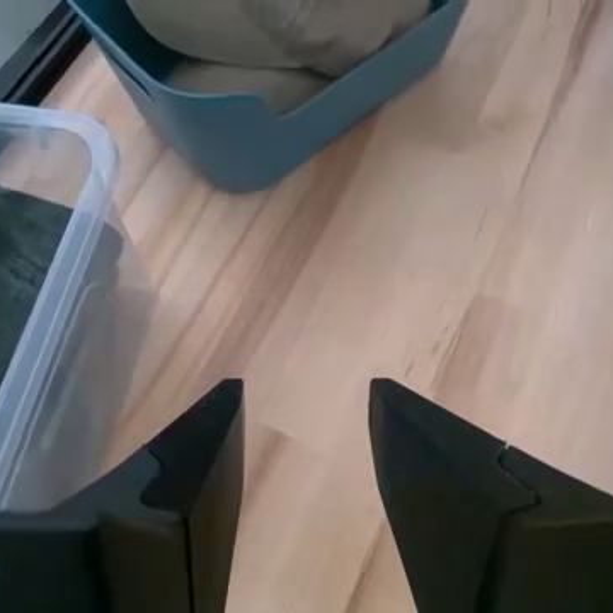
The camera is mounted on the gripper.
**I need the distance between the fingertips and the beige hat at 317,34. [centimetres] Just the number.**
28.9

